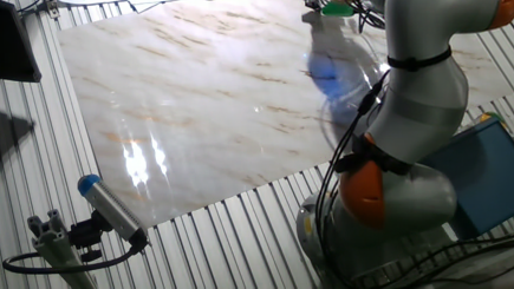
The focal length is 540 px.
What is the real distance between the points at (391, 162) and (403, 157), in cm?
2.2
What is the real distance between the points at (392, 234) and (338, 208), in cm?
10.5
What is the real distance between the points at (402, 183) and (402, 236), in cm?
10.9
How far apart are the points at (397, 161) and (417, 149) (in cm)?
3.9
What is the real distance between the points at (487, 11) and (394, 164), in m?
0.298
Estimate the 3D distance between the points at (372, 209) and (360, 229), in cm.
5.5
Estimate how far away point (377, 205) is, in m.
0.963
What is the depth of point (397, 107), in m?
0.942
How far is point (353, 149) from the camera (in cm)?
100.8
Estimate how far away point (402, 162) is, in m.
0.941
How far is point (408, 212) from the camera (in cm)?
95.8
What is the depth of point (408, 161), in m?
0.940
